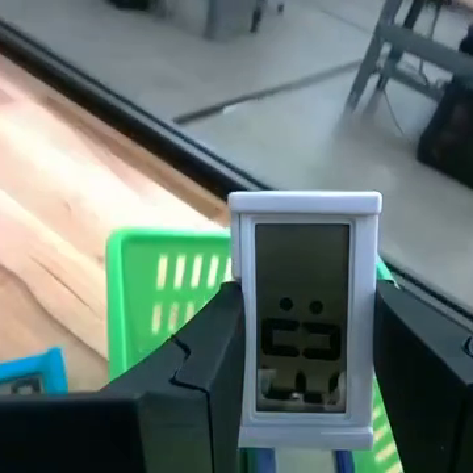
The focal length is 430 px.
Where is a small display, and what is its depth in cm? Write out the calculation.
Location: (300, 248)
Edges: (302, 224), (302, 411)
Size in pixels = 411 - 224 = 187 px
Real size: about 4.8 cm
Distance = focal length * real size / size in pixels = 430 * 4.8 / 187 = 11.0 cm
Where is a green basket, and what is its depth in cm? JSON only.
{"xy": [168, 267], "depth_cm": 17.0}
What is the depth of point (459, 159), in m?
2.349
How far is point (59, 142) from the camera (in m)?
0.281
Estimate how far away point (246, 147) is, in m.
2.026
